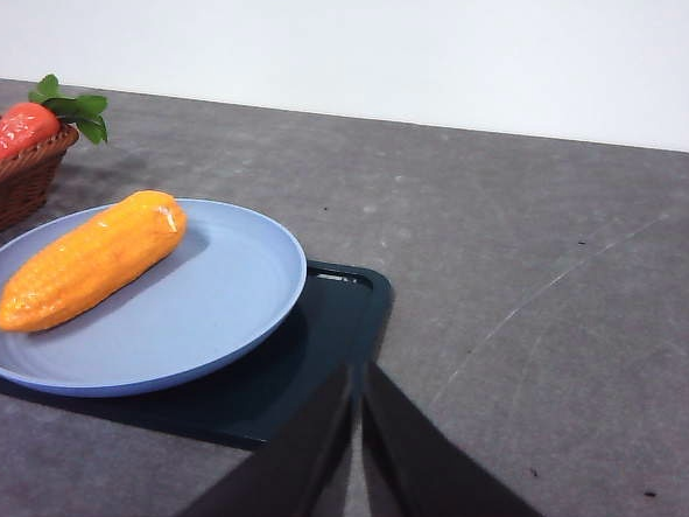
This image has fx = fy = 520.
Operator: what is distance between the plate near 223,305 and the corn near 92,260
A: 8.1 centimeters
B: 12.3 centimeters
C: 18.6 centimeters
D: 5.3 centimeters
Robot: A: 8.1 centimeters
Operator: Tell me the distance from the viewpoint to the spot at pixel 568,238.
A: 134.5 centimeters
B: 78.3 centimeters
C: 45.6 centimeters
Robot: C: 45.6 centimeters
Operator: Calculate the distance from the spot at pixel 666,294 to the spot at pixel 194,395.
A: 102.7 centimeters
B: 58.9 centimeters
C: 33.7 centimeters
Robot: C: 33.7 centimeters
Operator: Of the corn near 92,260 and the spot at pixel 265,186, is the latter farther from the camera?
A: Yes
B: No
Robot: A: Yes
